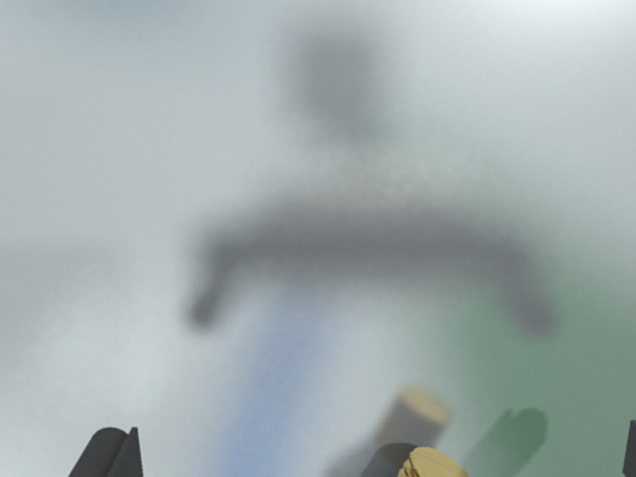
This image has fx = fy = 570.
farthest of point (592, 33) and point (193, 402)	point (193, 402)
viewer distance to point (456, 268) (millimeters)	113
point (118, 94) z distance from camera (millimeters)	106
dist point (592, 33) to point (118, 94) (millimeters)	86
point (98, 394) depth from viewpoint (millimeters)	122
